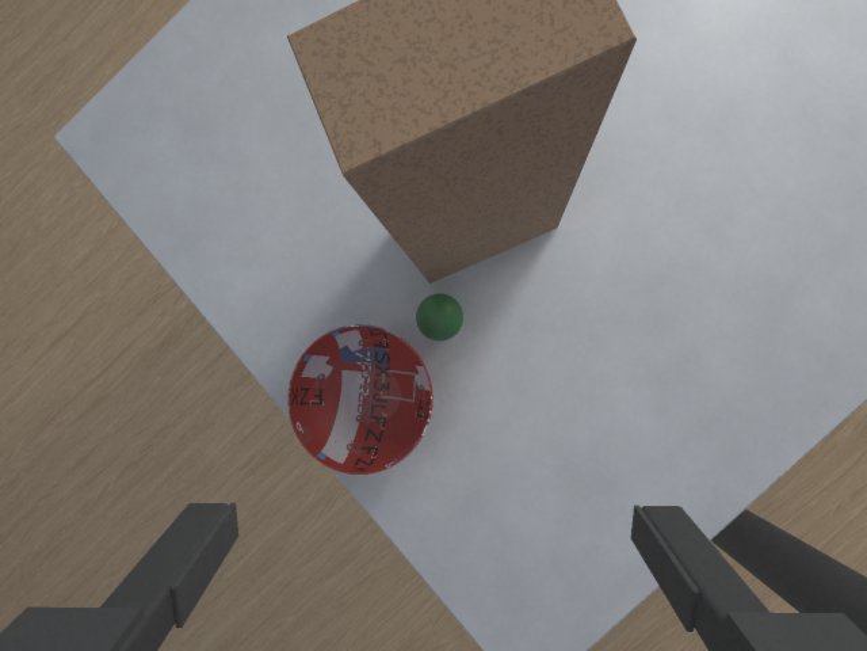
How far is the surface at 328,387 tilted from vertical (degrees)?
46 deg
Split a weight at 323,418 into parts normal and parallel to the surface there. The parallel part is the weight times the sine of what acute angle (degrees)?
51 deg
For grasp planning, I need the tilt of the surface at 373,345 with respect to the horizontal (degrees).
50 deg
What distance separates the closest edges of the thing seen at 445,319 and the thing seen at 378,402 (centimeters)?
1.7 cm
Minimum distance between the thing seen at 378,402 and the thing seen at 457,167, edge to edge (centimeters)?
5.1 cm
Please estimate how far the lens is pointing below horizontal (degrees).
81 deg
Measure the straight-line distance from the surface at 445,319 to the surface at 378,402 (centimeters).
9.9 cm
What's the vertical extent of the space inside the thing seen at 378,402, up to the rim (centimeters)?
5.1 cm
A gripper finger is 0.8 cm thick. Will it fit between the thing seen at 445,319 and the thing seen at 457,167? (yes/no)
Yes
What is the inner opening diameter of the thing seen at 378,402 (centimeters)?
11.2 cm
